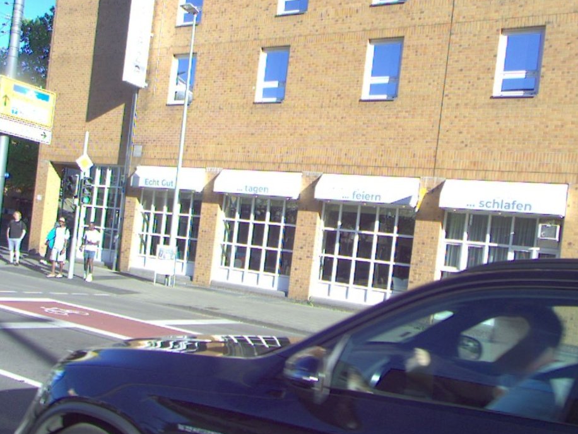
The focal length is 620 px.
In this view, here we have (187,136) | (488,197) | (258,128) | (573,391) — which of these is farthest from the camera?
(187,136)

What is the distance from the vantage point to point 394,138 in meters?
18.2

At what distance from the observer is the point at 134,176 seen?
23.0 meters

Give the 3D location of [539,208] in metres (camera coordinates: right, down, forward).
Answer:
(6.23, -0.21, 15.62)

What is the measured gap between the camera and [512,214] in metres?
16.0

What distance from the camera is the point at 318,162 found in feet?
63.6

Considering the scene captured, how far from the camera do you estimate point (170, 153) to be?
22.6m

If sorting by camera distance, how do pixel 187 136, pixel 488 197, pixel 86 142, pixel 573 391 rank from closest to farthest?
pixel 573 391 → pixel 488 197 → pixel 187 136 → pixel 86 142

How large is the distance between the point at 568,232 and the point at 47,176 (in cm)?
2021

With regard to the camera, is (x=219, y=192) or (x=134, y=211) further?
(x=134, y=211)

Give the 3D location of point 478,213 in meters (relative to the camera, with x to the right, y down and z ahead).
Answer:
(5.13, -0.08, 16.95)

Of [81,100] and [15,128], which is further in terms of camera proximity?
[81,100]

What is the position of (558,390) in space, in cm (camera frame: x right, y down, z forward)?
(136, 84, 309)

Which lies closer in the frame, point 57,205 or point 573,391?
point 573,391

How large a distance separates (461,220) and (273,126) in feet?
22.2

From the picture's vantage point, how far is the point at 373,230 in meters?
20.1

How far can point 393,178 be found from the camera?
18074 millimetres

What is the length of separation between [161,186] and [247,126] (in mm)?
3812

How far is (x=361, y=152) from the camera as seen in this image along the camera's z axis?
18.7m

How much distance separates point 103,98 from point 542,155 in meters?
16.6

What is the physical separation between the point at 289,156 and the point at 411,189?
440cm

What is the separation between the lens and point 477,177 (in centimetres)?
1685

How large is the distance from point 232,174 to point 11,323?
1184 cm
